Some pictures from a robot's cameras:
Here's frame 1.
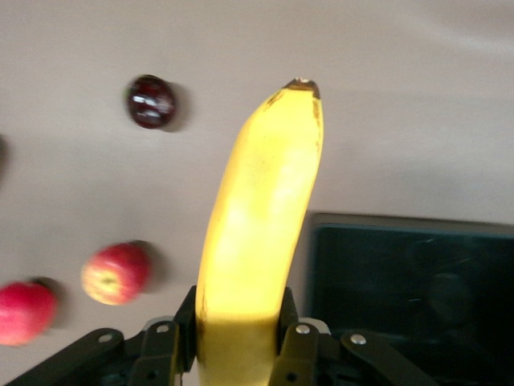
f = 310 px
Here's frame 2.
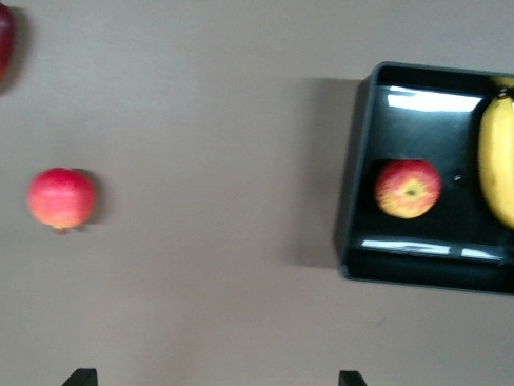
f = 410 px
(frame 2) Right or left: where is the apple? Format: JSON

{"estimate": "right"}

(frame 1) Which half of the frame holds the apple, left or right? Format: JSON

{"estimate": "left"}

